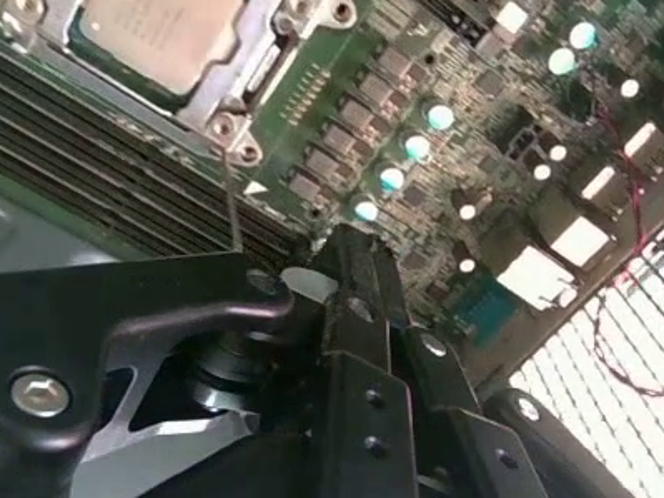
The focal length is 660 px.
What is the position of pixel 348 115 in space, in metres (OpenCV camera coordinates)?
(0.005, -0.045, 0.227)

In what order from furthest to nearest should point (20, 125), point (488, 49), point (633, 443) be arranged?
1. point (20, 125)
2. point (488, 49)
3. point (633, 443)

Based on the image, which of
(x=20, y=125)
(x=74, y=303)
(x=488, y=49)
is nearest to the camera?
(x=74, y=303)

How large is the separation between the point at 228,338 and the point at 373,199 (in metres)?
0.149

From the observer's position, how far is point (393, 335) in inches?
4.97

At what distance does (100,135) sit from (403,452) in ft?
0.607

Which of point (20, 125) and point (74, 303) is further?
point (20, 125)

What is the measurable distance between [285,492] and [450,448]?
0.029m

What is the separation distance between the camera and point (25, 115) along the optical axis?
8.94 inches

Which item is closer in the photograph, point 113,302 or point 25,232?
point 113,302

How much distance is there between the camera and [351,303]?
12.2 cm

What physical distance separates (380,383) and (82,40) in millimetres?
172

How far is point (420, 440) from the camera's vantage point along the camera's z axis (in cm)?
10.3

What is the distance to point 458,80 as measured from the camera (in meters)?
0.230

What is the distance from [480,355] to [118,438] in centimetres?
19.1

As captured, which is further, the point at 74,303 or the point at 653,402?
the point at 653,402

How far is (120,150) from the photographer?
0.233m

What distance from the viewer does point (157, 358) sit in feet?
0.308

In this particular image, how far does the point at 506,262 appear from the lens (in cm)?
23.4

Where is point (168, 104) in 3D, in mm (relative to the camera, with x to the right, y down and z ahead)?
(-55, -49, 225)

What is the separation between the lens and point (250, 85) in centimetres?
22.1

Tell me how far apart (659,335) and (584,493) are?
0.362 ft

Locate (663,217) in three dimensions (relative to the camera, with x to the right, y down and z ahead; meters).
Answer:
(0.107, -0.010, 0.217)
